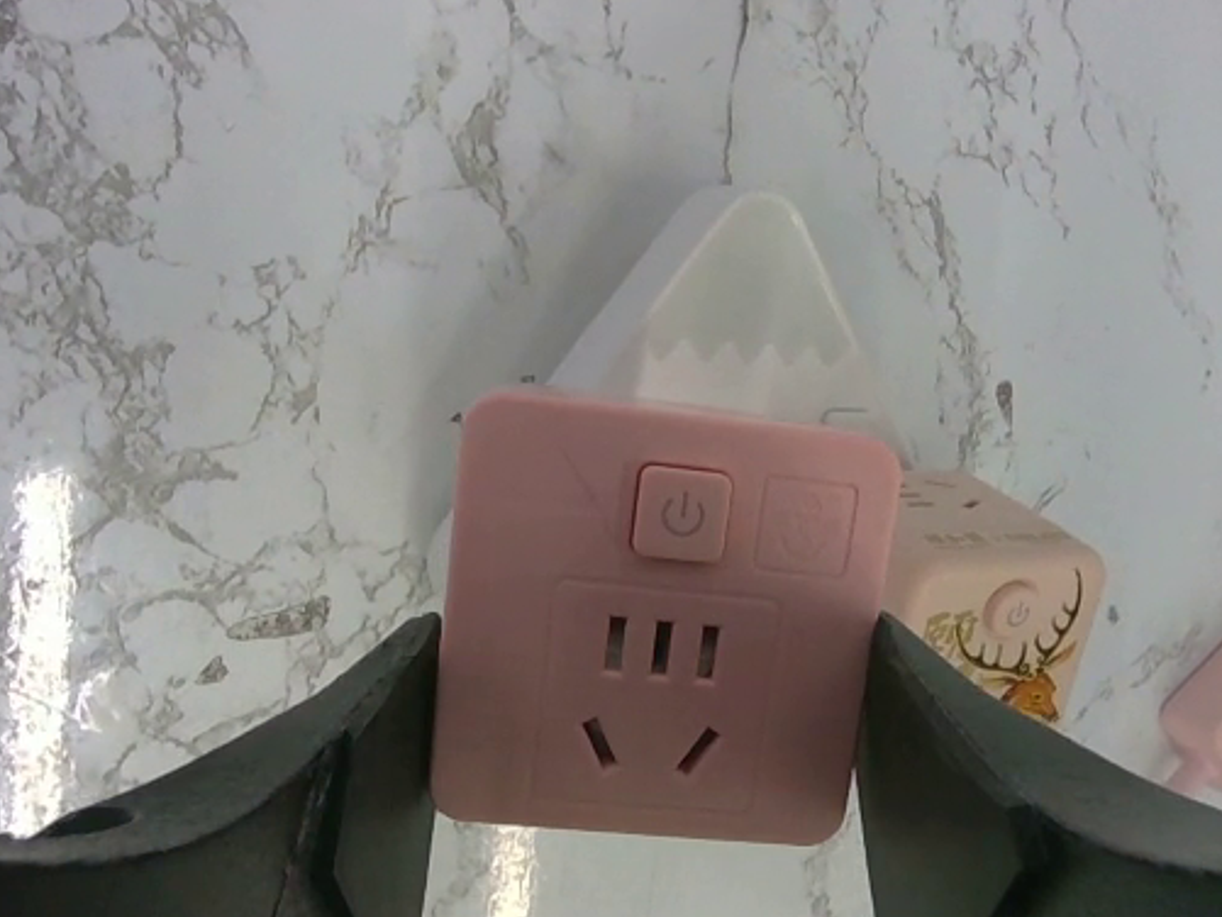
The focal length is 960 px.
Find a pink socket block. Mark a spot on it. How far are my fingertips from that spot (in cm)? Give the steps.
Where the fingertips would meet: pixel (654, 642), depth ≈ 14.9 cm
Pink socket block: pixel (669, 569), depth ≈ 12.6 cm
Forward = object depth − fingertip depth = 12.6 − 14.9 = -2.3 cm
Right of the fingertips ≈ 0.2 cm
Down from the fingertips ≈ -1.2 cm
Total distance = √(forward² + right² + down²) = √((-2.3)² + 0.2² + (-1.2)²) = 2.6 cm
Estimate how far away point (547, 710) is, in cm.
12.7
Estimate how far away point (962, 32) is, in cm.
30.6
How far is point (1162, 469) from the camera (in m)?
0.35
